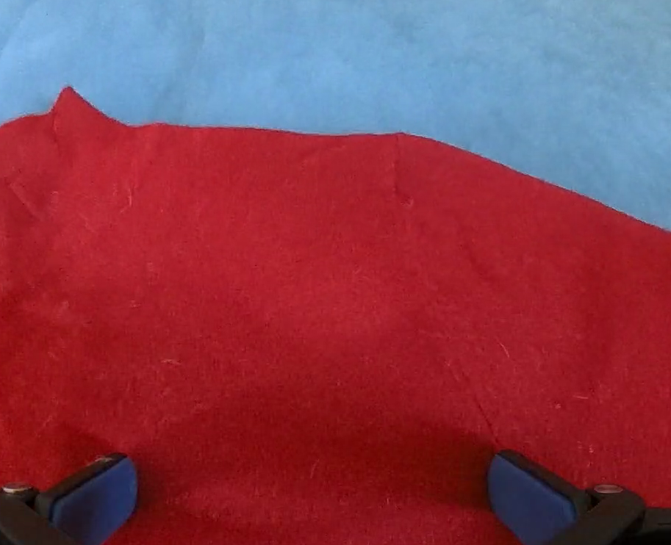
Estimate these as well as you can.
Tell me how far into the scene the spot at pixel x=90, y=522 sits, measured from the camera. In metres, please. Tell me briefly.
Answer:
Depth: 0.102 metres.
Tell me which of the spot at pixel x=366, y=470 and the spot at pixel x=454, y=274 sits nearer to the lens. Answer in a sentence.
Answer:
That's the spot at pixel x=366, y=470.
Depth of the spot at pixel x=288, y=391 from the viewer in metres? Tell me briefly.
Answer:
Roughly 0.141 metres.
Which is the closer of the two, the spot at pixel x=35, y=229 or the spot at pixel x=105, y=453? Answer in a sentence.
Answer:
The spot at pixel x=105, y=453 is in front.
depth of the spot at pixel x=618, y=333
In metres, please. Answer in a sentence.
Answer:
The depth is 0.153 metres.
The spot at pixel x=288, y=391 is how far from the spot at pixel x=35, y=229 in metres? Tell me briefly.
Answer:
About 0.112 metres, straight-line.
